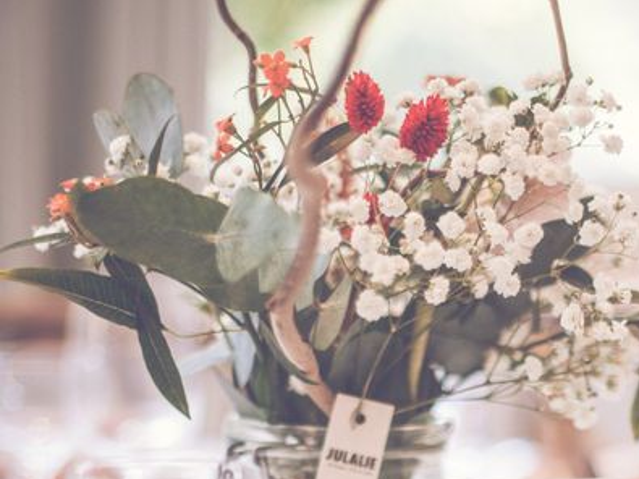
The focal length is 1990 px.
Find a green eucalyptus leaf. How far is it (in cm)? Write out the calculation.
Position in the image: (164, 235)
Edge pixels: (78, 186), (266, 296)
Size in pixels = √((266 - 78)² + (296 - 186)²) = 218 px
Real size ≈ 8.4 cm
Distance = focal length · real size / size in pixels = 1990 · 8.4 / 218 = 76.7 cm
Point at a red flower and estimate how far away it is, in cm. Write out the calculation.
Position in the image: (426, 127)
Edge pixels: (418, 159), (439, 96)
Size in pixels = √((439 - 418)² + (159 - 96)²) = 66 px
Real size ≈ 2.6 cm
Distance = focal length · real size / size in pixels = 1990 · 2.6 / 66 = 78.4 cm
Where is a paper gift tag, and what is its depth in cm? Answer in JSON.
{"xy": [351, 457], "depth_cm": 82.6}
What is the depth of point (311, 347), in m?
0.817
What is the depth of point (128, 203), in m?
0.757
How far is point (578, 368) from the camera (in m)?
0.862
